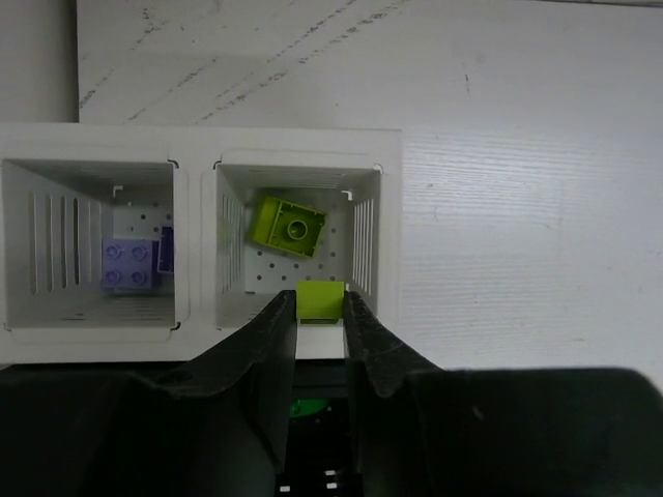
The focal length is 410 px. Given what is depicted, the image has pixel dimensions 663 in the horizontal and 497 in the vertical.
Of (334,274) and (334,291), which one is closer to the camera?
(334,291)

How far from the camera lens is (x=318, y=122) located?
0.31 meters

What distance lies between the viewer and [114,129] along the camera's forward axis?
177mm

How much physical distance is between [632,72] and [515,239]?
167 millimetres

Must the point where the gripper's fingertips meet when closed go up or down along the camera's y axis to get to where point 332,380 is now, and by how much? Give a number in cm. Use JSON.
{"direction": "down", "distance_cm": 4.3}

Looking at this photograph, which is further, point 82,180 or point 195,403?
point 82,180

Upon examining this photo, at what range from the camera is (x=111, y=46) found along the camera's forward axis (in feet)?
0.97

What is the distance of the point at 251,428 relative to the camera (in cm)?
8.7

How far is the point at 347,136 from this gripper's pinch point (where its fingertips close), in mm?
79

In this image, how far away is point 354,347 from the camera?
105 mm

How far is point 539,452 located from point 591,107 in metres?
0.38

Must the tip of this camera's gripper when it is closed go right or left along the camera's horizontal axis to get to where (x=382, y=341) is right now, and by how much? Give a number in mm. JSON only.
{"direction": "right", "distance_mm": 17}

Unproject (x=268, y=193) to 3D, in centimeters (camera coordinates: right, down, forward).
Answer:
(-4.5, -4.2, 27.8)

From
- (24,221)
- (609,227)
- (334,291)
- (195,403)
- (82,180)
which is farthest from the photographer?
(609,227)

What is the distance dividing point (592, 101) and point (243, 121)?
11.04 inches

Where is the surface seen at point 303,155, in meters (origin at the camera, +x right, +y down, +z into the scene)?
(-0.014, -0.045, 0.183)

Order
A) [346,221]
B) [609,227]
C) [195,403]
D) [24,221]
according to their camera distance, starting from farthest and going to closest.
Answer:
[609,227], [346,221], [24,221], [195,403]

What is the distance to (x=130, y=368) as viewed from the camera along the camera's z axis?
0.19 meters

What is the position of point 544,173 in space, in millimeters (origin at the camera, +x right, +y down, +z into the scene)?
(171, -66, 327)

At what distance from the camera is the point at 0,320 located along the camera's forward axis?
17.6 centimetres

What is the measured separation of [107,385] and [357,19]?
1.094 feet

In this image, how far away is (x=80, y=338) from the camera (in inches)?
7.07

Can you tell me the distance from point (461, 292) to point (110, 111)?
0.995ft

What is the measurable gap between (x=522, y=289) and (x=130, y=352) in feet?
0.95

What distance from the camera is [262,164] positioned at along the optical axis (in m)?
0.18

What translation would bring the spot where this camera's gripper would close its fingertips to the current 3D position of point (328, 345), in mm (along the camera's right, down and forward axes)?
(3, 26, 40)
